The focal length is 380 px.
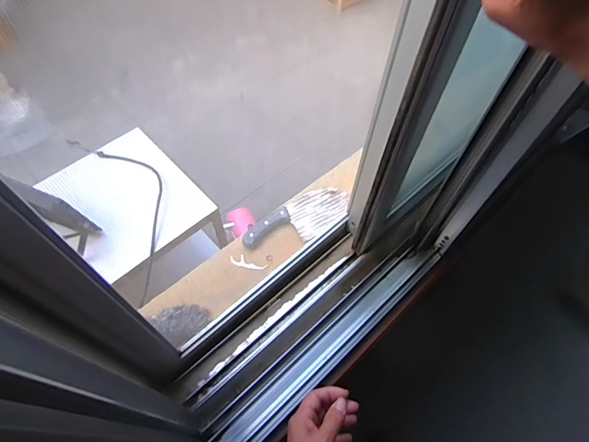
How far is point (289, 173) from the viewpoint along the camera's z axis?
6.266 ft

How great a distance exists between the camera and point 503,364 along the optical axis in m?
1.568

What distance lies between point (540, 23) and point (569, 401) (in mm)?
1683

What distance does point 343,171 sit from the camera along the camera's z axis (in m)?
0.855

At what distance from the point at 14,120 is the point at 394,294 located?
7.524 feet

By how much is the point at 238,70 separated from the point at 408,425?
85.67 inches

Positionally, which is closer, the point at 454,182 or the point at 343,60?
the point at 454,182

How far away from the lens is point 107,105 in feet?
6.975

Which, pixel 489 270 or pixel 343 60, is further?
pixel 343 60

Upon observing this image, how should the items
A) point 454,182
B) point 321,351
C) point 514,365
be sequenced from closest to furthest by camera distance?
point 454,182 < point 321,351 < point 514,365

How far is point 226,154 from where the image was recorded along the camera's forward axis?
2049mm

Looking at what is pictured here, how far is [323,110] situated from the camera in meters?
2.227

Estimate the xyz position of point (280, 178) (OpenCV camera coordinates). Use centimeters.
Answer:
(-7.1, -21.2, 190.0)

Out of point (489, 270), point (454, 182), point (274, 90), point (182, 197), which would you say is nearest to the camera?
point (454, 182)

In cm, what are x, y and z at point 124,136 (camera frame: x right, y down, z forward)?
(-50.3, -24.9, 112.7)

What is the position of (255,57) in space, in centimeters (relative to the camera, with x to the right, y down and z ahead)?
(-26.0, -109.1, 254.6)

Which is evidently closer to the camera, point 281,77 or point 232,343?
point 232,343

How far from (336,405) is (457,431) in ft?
4.239

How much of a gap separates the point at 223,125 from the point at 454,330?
1.593m

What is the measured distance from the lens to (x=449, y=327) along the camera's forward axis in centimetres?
166.5

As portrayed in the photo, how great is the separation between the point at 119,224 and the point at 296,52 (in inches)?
74.66

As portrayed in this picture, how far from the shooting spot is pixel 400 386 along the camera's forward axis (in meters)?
1.516

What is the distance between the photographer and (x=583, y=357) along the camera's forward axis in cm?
146.9
